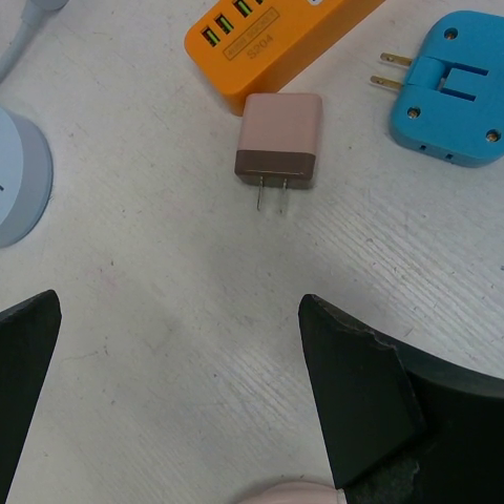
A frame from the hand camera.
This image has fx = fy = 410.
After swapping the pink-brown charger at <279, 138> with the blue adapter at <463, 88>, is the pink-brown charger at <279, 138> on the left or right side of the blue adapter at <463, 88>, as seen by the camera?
right
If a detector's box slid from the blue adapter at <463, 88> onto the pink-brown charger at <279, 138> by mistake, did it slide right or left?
left
